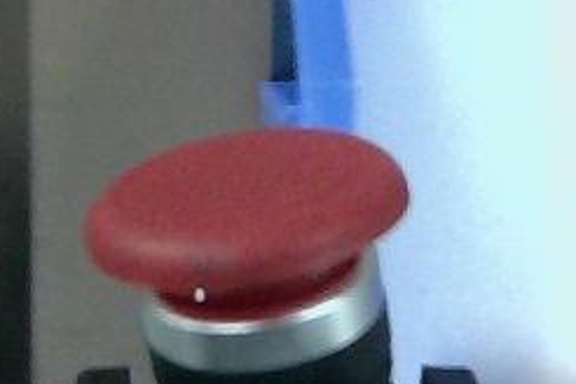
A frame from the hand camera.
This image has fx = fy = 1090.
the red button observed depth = 131 mm.
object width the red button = 39 mm.
